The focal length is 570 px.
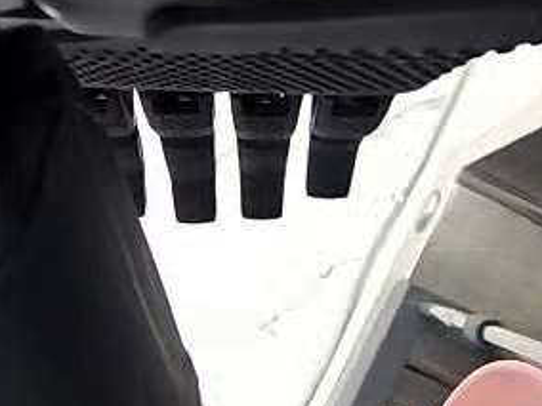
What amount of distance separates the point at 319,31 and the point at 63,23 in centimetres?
2.7

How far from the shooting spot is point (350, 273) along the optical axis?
575mm

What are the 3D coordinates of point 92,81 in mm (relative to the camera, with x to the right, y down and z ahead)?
(-26, -18, 82)

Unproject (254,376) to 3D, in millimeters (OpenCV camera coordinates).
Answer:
(-17, 173, 582)

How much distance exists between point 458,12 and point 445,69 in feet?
0.070

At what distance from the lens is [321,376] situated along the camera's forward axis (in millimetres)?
573

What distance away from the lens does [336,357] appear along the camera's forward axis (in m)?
0.571

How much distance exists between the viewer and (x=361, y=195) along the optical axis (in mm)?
575

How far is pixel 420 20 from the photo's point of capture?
62 millimetres

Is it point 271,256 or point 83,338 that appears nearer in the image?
point 83,338

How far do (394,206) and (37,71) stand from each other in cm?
53.6

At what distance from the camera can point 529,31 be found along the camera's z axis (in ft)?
0.212

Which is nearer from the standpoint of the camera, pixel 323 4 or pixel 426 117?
pixel 323 4

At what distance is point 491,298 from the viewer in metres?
0.386

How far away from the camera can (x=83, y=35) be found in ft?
0.213

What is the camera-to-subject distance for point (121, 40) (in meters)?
0.066

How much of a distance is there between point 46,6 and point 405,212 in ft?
1.764

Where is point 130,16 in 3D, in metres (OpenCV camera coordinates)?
(-0.014, -0.019, 0.058)

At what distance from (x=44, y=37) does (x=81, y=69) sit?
0.017m

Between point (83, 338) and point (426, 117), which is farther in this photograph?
point (426, 117)

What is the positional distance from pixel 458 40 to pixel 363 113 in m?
0.059
